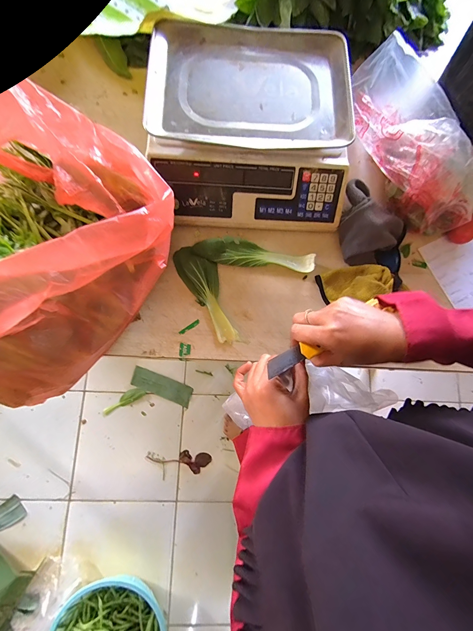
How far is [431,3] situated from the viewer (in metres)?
0.604

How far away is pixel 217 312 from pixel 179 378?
2.513 ft

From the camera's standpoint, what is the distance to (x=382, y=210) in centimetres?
52.1

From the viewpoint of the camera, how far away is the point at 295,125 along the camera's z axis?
460 millimetres

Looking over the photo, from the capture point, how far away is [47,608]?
95.1 centimetres

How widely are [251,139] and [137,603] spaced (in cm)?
136.0

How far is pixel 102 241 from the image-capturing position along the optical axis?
305 millimetres

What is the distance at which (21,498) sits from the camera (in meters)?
1.048

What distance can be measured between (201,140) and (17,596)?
1514mm

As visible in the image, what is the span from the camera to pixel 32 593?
0.965 meters

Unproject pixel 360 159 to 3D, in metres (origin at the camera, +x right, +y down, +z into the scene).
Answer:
(0.254, -0.320, 0.575)

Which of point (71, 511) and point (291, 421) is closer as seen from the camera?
point (291, 421)

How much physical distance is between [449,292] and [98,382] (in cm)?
121.9

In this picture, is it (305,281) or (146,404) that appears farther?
(146,404)

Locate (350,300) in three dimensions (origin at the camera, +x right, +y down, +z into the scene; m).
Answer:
(0.123, -0.016, 0.303)

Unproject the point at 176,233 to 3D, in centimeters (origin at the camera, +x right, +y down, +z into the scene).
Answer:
(-11.0, -14.9, 50.8)

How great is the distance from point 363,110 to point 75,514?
58.81 inches

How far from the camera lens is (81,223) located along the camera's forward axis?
40.1 cm

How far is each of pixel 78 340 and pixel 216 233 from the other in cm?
29.4

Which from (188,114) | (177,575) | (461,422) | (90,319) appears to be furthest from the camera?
(177,575)

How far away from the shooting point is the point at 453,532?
0.118 meters

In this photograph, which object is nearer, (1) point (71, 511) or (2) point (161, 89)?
(2) point (161, 89)

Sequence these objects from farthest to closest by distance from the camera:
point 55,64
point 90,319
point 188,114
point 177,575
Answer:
point 177,575 > point 55,64 > point 188,114 > point 90,319
